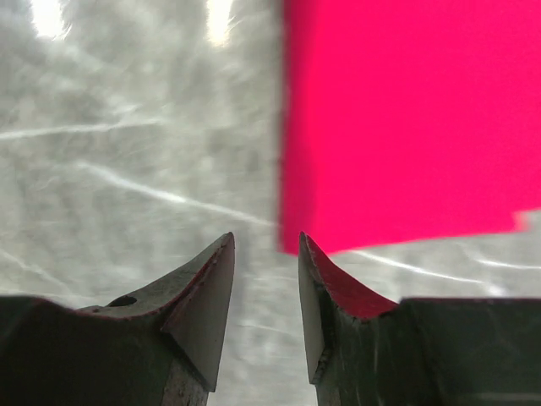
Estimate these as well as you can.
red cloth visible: yes
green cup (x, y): no green cup in this image
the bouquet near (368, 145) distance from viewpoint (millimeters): not found
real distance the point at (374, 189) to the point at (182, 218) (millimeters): 126
